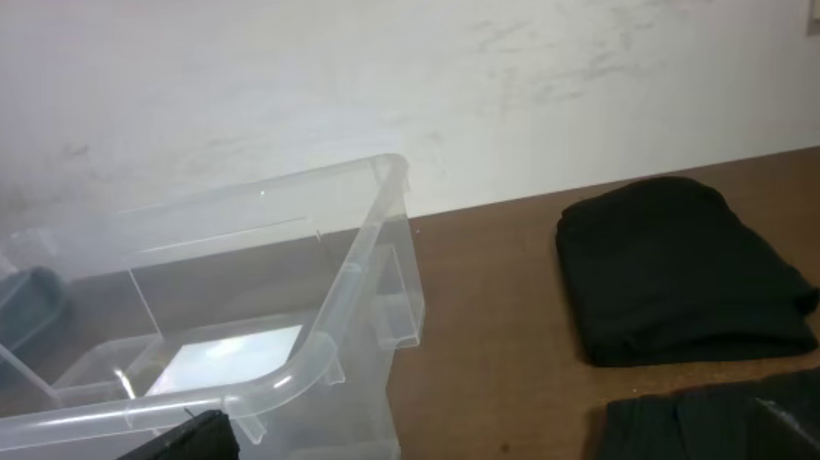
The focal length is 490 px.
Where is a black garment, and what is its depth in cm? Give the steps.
Position in the image: (688, 293)
Endpoints: (564, 276), (785, 264)
Apparent size = √((785 − 564)² + (276 − 264)²) = 221 px
Actual size ≈ 15.7 cm
Distance from the camera = focal length × actual size ÷ apparent size = 490 × 15.7 ÷ 221 = 34.8 cm
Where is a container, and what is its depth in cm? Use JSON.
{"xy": [225, 301], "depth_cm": 48.5}
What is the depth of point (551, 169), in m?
0.604
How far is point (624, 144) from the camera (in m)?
0.584
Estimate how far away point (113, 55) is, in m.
0.564
